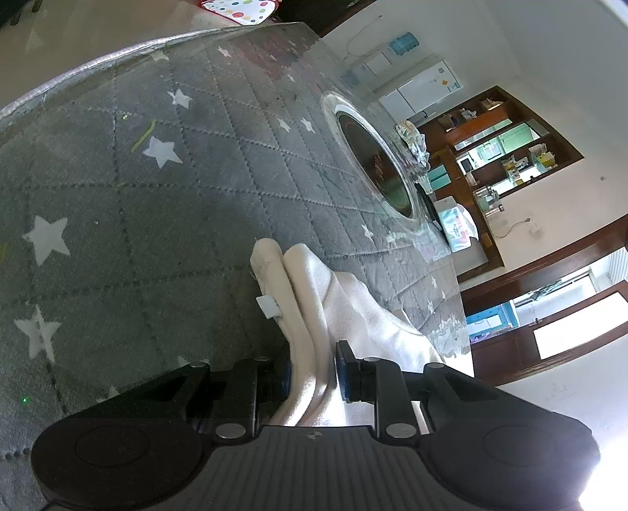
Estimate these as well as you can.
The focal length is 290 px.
Measure the straight-line distance from the spot at pixel (434, 396) to the spot at pixel (267, 280). In feet, please.
0.3 feet.
More than 2 feet between the camera and the spot at pixel (373, 220)? Yes or no?
No.
Say the depth of the spot at pixel (536, 200). In feet, please.
6.7 feet.
Range to the spot at pixel (267, 280)? In feet, please.
0.5 feet.
Nearer to camera: the spot at pixel (503, 247), or the spot at pixel (434, 396)?
The spot at pixel (434, 396).
how far away is the spot at pixel (536, 200) from the spot at pixel (503, 247)
In feet, please.
2.0 feet.
